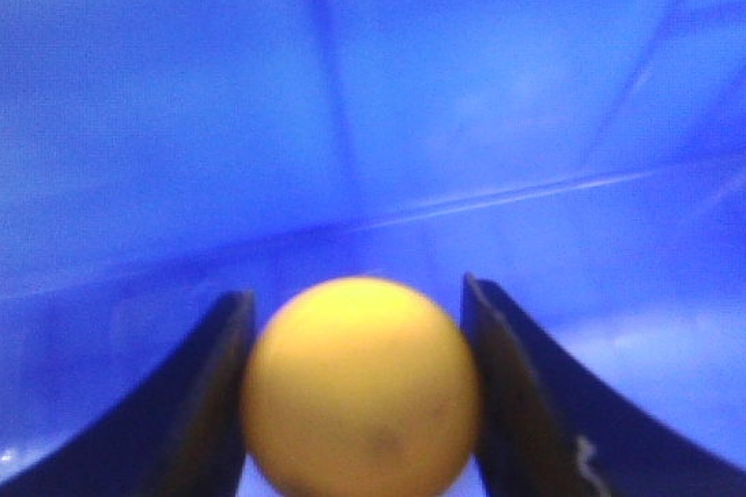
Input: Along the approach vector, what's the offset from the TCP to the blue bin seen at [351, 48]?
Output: 0.7 inches.
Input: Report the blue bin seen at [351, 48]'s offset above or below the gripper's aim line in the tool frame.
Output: Up by 1.9 inches.
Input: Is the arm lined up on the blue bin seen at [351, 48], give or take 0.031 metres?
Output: Nope.
